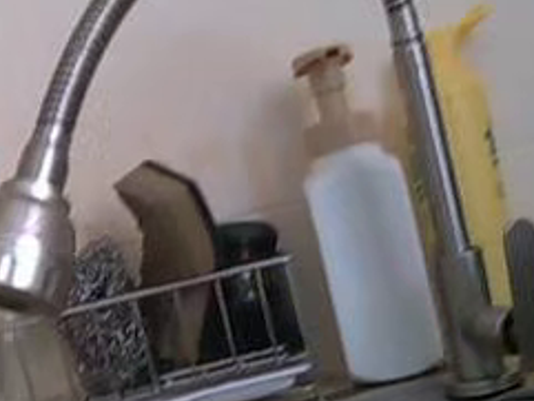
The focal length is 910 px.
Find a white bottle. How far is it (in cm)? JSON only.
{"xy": [355, 187], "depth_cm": 49.9}
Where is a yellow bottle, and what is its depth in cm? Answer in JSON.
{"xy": [459, 83], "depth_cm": 52.4}
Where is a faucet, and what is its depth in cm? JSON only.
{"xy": [16, 253], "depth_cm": 30.4}
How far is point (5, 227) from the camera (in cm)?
30.9
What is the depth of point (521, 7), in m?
0.550
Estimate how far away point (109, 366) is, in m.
0.508
